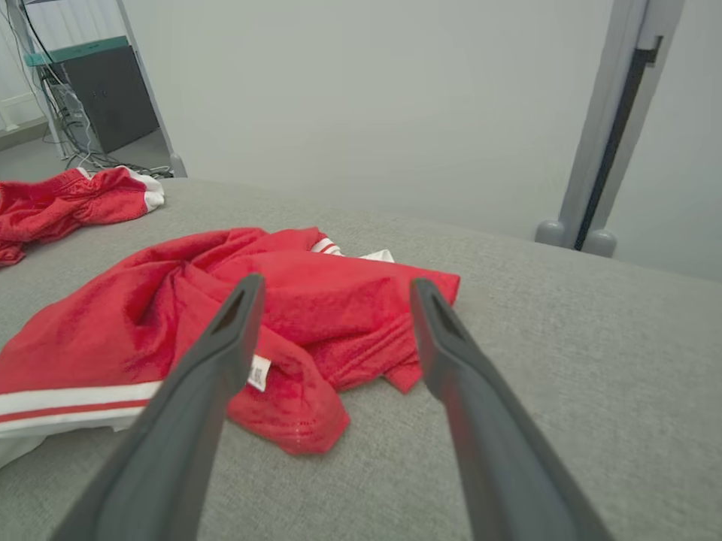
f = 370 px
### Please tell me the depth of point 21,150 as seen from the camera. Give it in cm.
216.5 cm

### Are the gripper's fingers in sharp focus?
No, they look blurry.

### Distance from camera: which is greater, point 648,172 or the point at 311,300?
point 648,172

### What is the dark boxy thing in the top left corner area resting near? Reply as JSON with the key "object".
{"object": "tangled cables"}

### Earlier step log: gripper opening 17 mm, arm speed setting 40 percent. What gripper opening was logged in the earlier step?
17 mm

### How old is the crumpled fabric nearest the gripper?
Can't tell from the photo.

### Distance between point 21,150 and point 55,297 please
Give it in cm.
278.9 cm

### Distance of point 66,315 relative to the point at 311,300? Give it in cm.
12.9 cm

